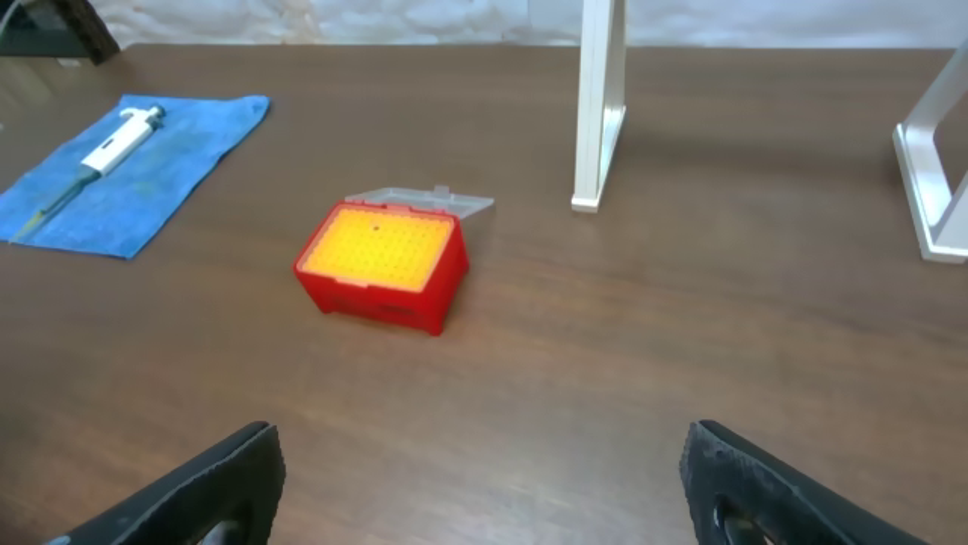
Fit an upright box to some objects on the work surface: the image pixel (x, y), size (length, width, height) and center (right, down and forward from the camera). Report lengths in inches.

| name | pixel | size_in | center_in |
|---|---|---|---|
| red pipette tip box | [392, 264] | [4.8, 3.5, 2.3] | [-3.2, -0.1, 16.8] |

